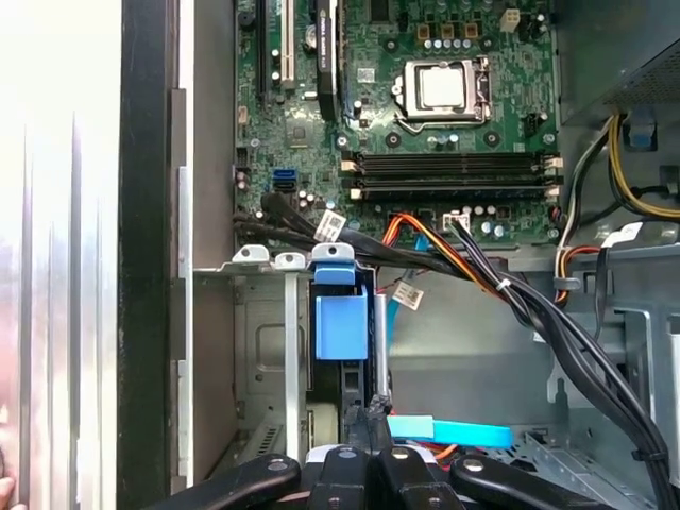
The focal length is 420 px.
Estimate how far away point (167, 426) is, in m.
0.156
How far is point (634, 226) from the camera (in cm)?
24.0
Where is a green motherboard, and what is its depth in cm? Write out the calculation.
Position in the image: (287, 135)
Endpoints: (237, 123), (557, 123)
Apparent span = 557 − 237 = 320 px
Real span ≈ 24.4 cm
Distance from the camera = focal length × real span / apparent span = 420 × 24.4 / 320 = 32.0 cm
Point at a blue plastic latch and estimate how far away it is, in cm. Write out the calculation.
Position in the image: (341, 313)
Endpoints: (342, 296), (342, 359)
Apparent span = 359 − 296 = 63 px
Real span ≈ 2.5 cm
Distance from the camera = focal length × real span / apparent span = 420 × 2.5 / 63 = 16.7 cm
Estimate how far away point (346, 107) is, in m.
0.319
